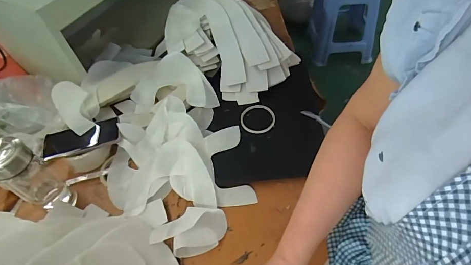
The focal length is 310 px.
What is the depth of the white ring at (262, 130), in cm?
76.7
